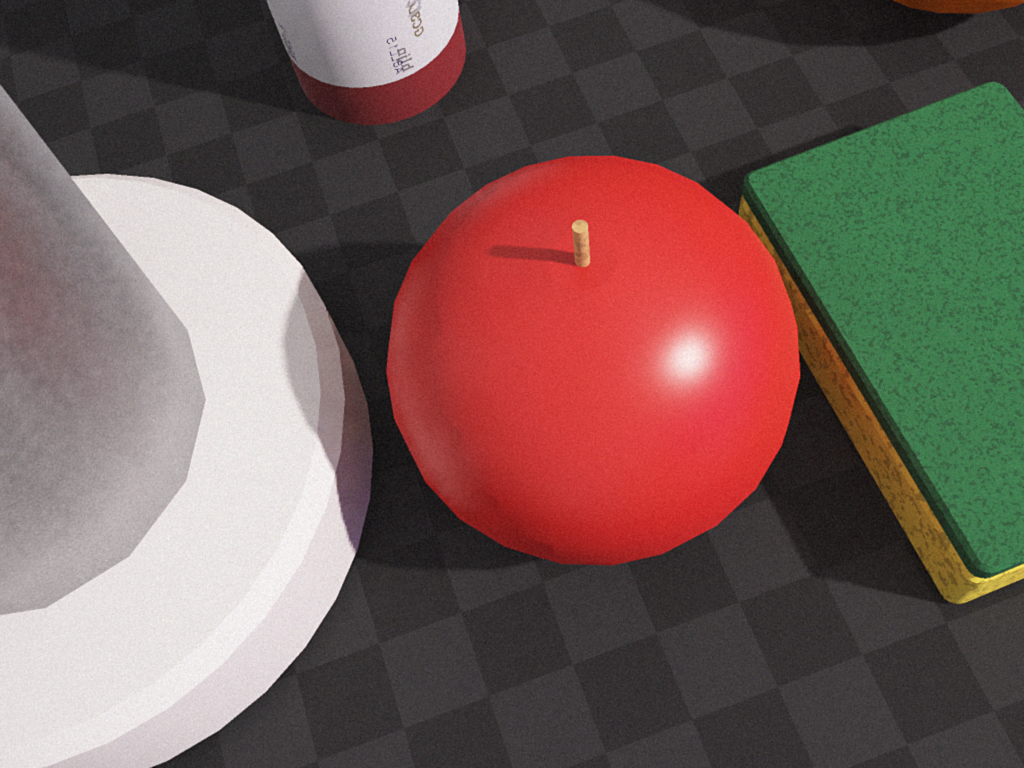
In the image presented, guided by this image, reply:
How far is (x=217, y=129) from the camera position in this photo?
0.977ft

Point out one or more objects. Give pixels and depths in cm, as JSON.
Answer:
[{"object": "sponge", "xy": [918, 316], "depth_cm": 22.3}]

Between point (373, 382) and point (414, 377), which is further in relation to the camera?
point (373, 382)

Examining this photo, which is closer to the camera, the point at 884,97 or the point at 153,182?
the point at 153,182

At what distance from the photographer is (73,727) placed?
0.636 ft

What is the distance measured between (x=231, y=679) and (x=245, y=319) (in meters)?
0.07

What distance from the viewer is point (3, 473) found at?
167 mm

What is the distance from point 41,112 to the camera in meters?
0.31

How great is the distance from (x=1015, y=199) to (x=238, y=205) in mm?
189

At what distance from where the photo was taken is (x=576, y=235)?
0.17 meters

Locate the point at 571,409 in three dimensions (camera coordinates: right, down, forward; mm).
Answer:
(10, 4, 176)

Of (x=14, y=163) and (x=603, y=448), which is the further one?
(x=603, y=448)

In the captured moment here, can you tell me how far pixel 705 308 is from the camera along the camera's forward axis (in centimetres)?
18.0

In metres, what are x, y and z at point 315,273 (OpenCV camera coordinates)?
(-0.050, -0.028, 0.274)

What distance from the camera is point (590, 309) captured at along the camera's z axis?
177 millimetres

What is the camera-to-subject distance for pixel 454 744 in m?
0.22

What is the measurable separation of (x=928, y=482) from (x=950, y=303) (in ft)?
0.13

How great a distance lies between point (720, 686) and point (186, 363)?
126mm
